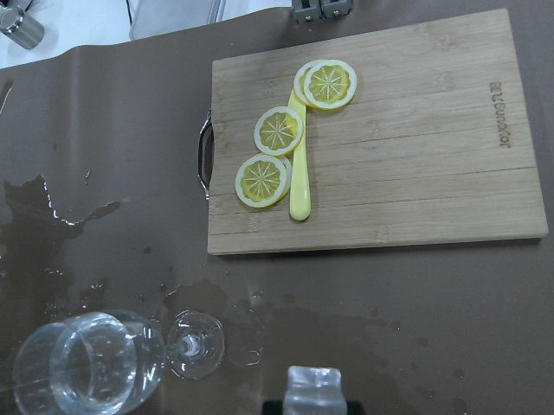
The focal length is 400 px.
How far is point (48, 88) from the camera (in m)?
0.579
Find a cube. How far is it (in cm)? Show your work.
Pixel: (314, 385)
Edges: (286, 390), (341, 390)
Size in the image = 341 - 286 = 55 px
Actual size ≈ 2.1 cm
Depth = focal length * actual size / size in the image = 400 * 2.1 / 55 = 15.3 cm
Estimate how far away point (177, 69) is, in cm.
52.4
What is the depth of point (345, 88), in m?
0.430
